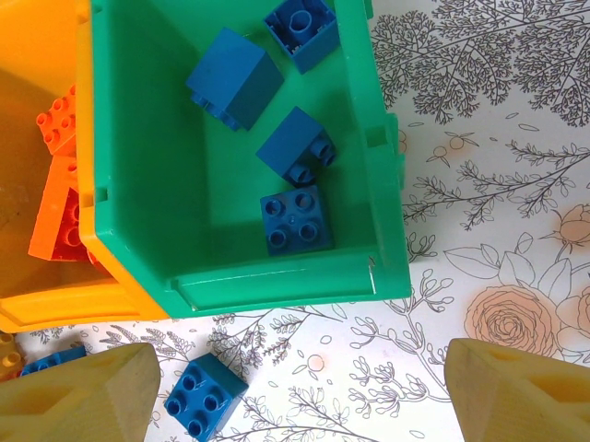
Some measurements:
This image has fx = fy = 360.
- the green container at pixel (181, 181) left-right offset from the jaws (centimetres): 6 left
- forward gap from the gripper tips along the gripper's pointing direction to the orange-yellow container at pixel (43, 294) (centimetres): 9
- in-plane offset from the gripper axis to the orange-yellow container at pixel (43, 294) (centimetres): 14 left, 5 down
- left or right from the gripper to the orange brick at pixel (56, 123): left
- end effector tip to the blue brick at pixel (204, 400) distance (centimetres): 12
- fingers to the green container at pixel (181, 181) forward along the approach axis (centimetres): 11
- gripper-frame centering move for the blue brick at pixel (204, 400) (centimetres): 5 left, 9 down
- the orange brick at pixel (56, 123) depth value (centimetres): 24
